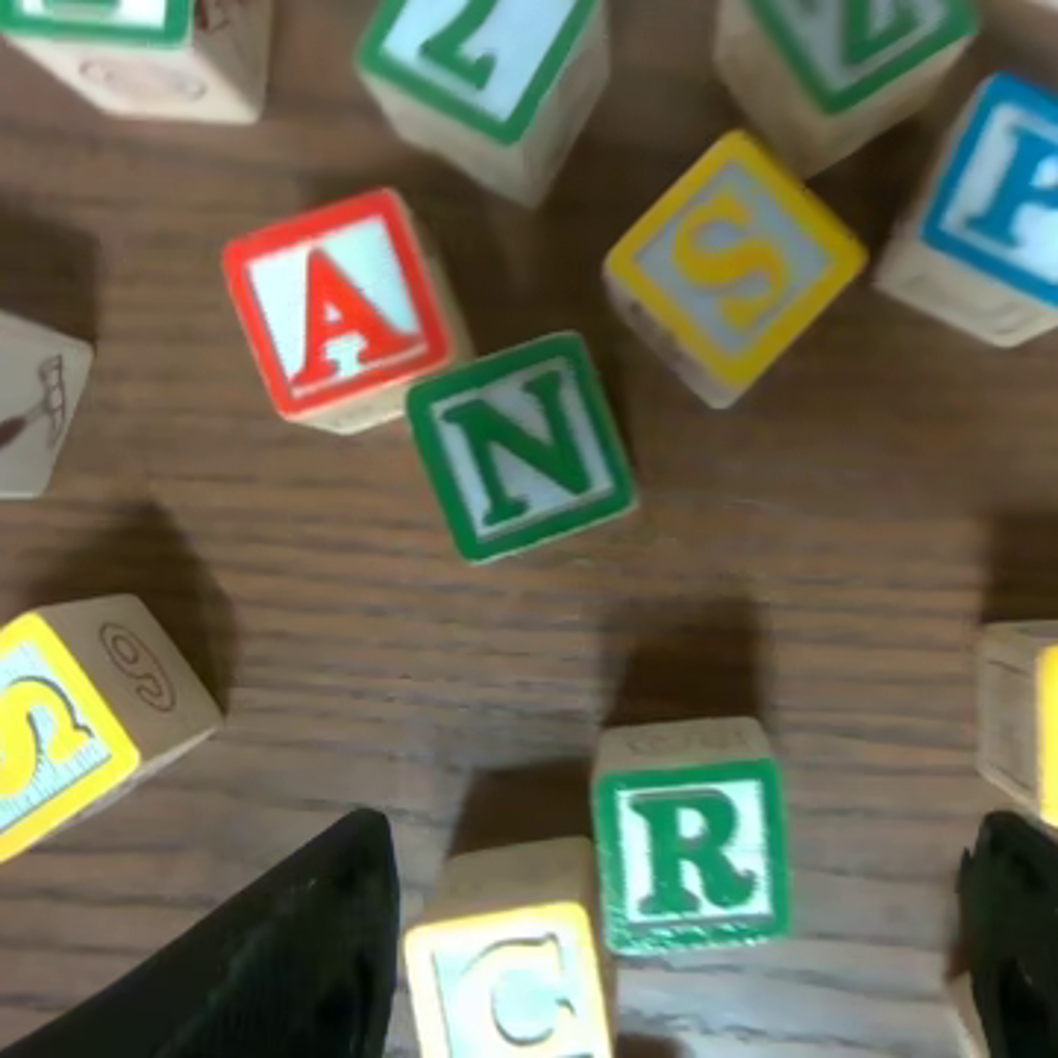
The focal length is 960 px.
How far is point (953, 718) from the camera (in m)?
0.178
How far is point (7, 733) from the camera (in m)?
0.145
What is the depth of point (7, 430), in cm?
15.7
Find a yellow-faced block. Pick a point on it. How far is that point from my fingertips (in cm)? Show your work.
Where the fingertips would meet: pixel (661, 868), depth ≈ 9.5 cm
Yellow-faced block: pixel (739, 260), depth ≈ 14.7 cm
Ahead = object depth − fingertip depth = 14.7 − 9.5 = 5.2 cm
Right of the fingertips ≈ 1.1 cm
Down from the fingertips ≈ -7.5 cm
Distance = √(ahead² + right² + down²) = √(5.2² + 1.1² + (-7.5)²) = 9.2 cm
